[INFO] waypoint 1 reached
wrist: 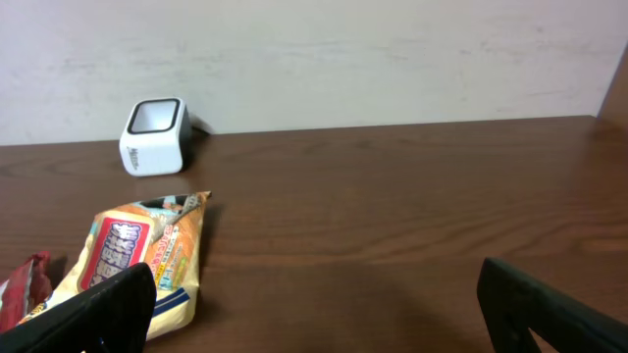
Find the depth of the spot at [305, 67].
53.5 centimeters.
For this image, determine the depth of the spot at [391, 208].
37.8 centimeters.
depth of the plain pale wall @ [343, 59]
52.9 centimeters.
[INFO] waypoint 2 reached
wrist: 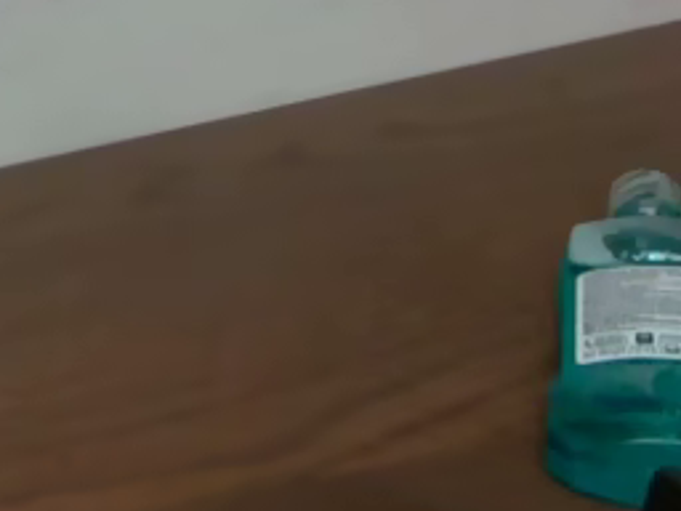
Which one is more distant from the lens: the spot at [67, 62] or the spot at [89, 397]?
The spot at [67, 62].
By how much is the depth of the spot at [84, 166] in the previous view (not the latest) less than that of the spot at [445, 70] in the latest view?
11.2 centimeters.
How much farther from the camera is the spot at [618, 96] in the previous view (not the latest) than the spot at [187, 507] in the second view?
21.7 centimeters.
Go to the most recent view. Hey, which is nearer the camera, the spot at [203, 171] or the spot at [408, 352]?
The spot at [408, 352].
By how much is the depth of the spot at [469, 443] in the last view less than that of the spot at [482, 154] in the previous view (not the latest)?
14.2 centimeters.
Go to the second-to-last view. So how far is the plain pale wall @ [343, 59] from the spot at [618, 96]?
46.9 centimeters.
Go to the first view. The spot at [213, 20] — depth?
50.1 centimeters.
